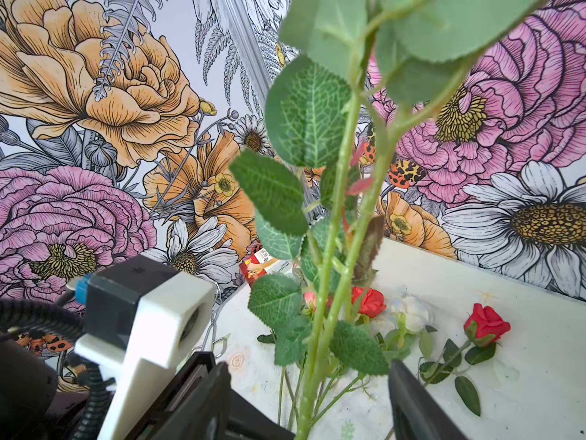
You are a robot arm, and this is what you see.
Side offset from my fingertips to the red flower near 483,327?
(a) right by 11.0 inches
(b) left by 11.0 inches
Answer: (a)
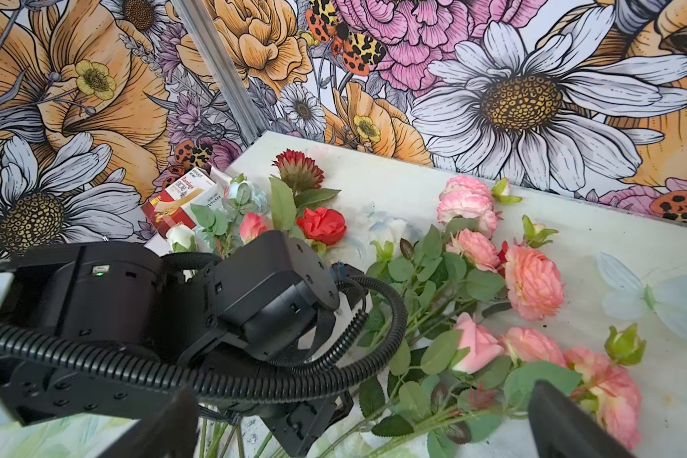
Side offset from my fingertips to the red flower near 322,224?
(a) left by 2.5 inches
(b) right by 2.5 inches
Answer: (a)
